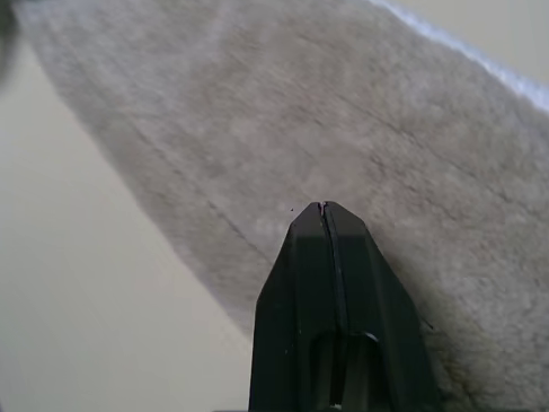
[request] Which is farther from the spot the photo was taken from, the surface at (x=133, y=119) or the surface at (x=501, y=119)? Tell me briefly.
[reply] the surface at (x=133, y=119)
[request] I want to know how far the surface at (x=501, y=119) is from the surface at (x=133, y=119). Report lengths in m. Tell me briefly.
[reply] Around 0.158 meters, point to point.
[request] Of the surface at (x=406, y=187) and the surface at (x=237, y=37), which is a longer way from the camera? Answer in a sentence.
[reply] The surface at (x=237, y=37), it's more distant.
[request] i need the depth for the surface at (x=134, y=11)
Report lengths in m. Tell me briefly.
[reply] Somewhere near 0.231 meters.
